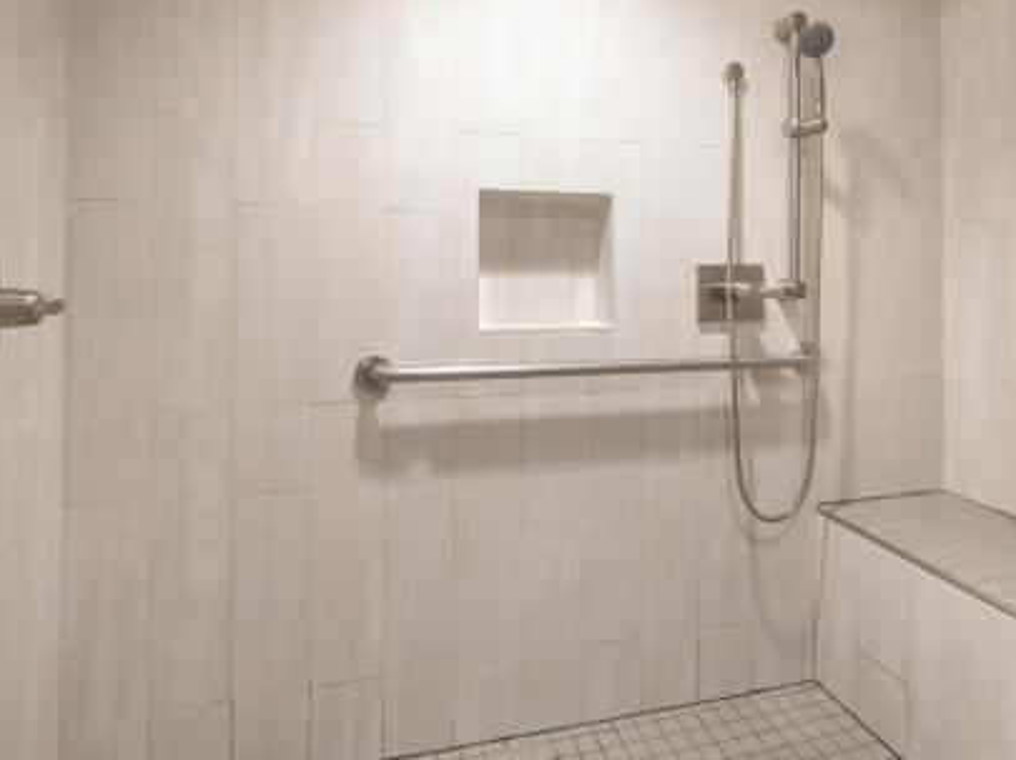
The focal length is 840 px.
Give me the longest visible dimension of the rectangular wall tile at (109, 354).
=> I'd put the rectangular wall tile at (109, 354) at 62 cm.
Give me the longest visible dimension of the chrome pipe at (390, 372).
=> I'd put the chrome pipe at (390, 372) at 102 cm.
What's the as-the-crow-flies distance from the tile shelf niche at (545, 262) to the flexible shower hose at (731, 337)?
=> Roughly 50 cm in a straight line.
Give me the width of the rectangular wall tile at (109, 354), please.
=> It's about 17 cm across.
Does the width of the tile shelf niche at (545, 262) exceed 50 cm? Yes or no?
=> no
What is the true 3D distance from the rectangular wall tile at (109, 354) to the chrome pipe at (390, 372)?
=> That's roughly 58 cm.
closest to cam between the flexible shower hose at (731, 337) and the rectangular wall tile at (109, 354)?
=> It looks like the rectangular wall tile is nearer.
